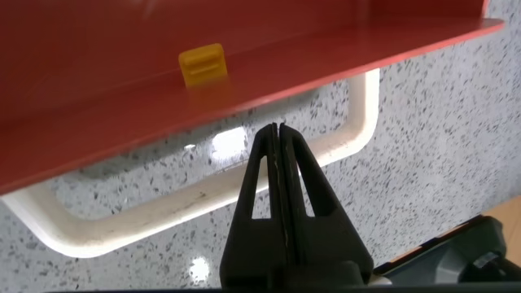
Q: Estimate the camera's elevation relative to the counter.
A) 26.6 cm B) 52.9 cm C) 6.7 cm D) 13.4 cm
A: D
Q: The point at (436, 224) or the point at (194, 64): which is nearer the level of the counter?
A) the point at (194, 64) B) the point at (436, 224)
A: B
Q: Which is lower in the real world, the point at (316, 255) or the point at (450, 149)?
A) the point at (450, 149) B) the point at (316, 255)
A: A
